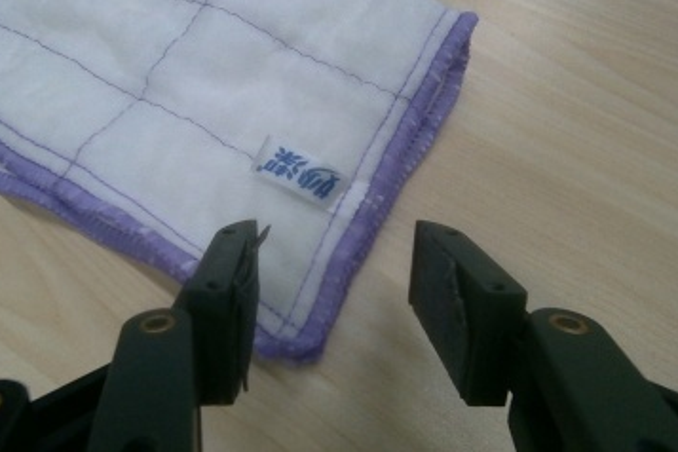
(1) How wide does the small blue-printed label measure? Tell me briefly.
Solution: Roughly 0.013 metres.
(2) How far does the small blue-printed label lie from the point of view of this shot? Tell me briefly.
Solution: Approximately 0.135 metres.
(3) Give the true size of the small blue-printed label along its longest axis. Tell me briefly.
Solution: 0.030 metres end to end.
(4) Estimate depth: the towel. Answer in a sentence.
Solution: The camera is 0.150 metres from the towel.
